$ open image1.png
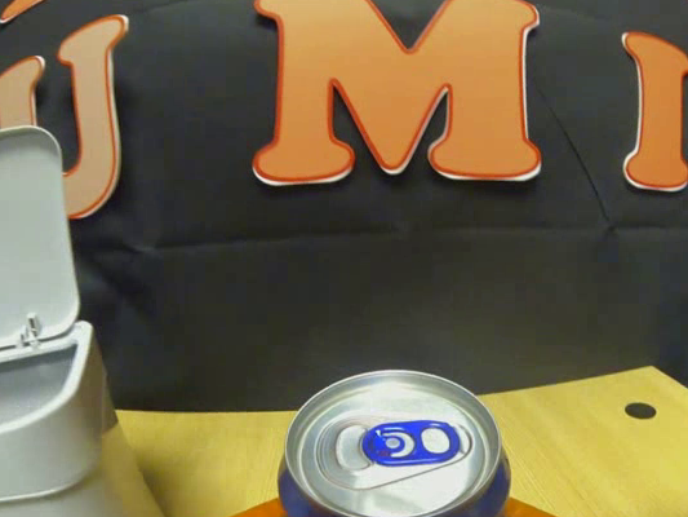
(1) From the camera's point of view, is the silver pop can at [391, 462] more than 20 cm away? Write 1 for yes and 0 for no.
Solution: 0
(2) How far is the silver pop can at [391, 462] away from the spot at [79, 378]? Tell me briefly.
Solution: I get 22.4 cm.
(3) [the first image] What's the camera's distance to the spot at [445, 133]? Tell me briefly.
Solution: About 50.4 cm from the camera.
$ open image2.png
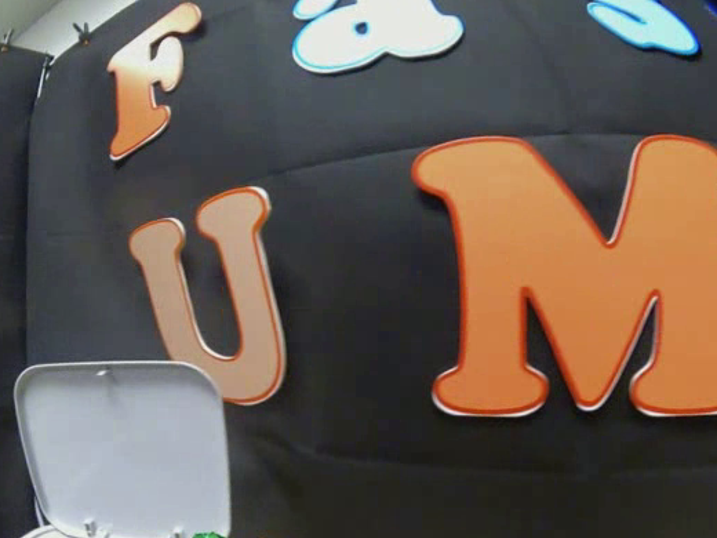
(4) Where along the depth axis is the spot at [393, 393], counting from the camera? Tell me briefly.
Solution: It's 48.9 cm away.
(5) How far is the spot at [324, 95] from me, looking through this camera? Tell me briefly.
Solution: Around 54.4 cm.
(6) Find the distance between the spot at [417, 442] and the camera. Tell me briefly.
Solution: 47.5 cm.
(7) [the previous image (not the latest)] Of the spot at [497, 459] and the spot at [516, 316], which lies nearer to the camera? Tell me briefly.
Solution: the spot at [497, 459]
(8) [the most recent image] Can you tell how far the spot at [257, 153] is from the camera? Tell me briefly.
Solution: That's 57.5 cm.
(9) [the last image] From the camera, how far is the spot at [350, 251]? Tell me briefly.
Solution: Approximately 51.8 cm.
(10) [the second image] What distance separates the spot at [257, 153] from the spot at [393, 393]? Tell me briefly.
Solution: About 39.0 cm, straight-line.
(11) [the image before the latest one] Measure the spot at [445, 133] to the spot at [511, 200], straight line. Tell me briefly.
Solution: I get 14.2 cm.
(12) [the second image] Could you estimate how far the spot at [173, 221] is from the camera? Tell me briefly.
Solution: The camera is 61.9 cm from the spot at [173, 221].
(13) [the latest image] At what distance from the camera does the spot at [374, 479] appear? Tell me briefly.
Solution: The camera is 49.1 cm from the spot at [374, 479].
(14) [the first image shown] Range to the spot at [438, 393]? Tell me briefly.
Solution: It's 10.4 cm away.
